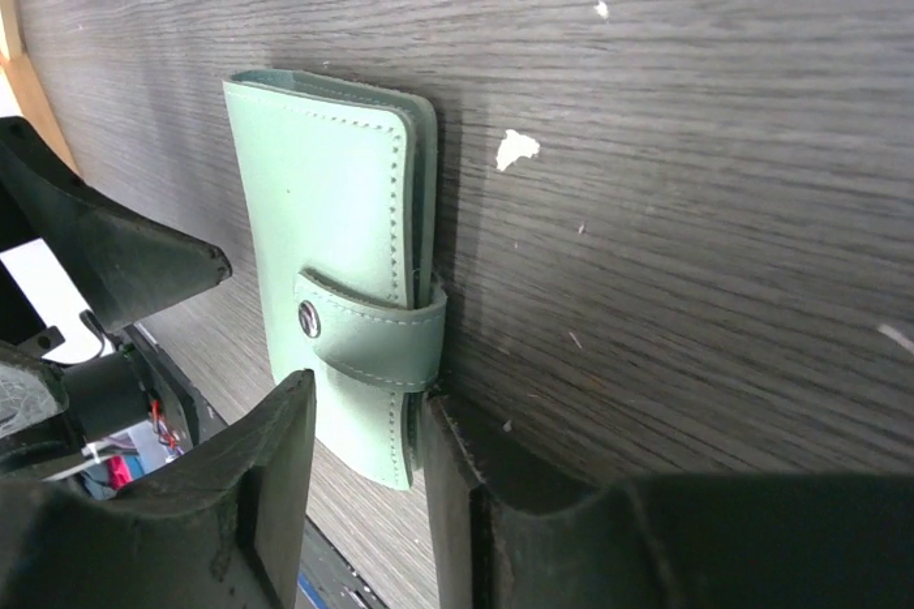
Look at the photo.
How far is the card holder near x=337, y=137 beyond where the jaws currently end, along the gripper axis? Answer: around 2.4 centimetres
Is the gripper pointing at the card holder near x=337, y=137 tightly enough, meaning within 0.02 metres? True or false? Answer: false
